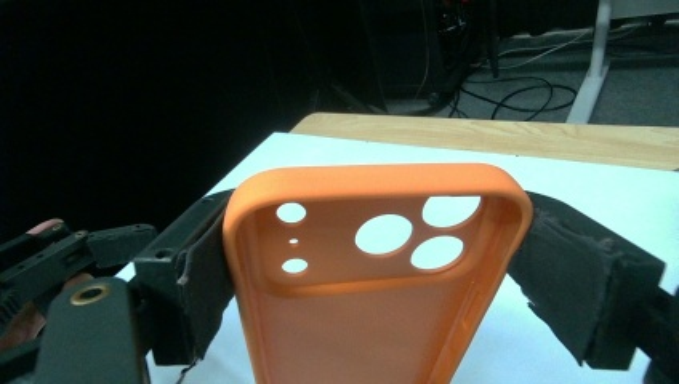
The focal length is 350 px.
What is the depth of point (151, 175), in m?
1.018
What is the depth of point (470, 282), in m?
0.096
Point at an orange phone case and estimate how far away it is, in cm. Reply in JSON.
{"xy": [359, 316], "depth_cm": 9.9}
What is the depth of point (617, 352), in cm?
6.9
